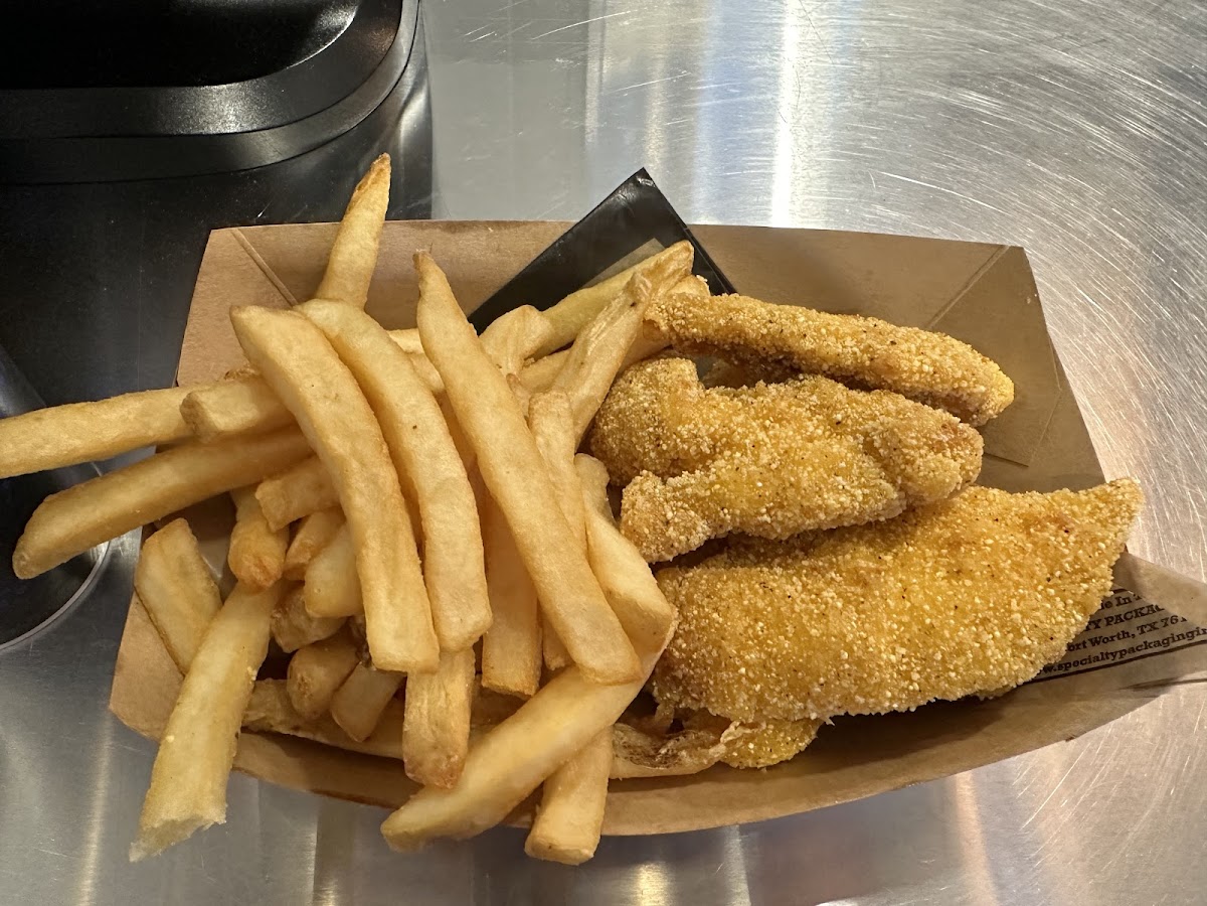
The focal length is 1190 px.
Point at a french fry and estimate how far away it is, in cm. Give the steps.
Pixel: (519, 484)
Opposite edges: (417, 253), (614, 681)
Size in the image = √((614 − 417)² + (681 − 253)²) = 471 px
Actual size ≈ 9.8 cm
Depth = focal length × actual size ÷ size in the image = 1190 × 9.8 ÷ 471 = 24.8 cm
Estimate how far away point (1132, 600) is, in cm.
26.9
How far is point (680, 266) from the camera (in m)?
0.318
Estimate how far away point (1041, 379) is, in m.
0.316
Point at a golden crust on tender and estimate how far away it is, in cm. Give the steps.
Pixel: (894, 605)
Opposite edges: (659, 663), (1123, 544)
Size in the image = √((1123 − 659)² + (663 − 544)²) = 479 px
Actual size ≈ 10.8 cm
Depth = focal length × actual size ÷ size in the image = 1190 × 10.8 ÷ 479 = 26.8 cm
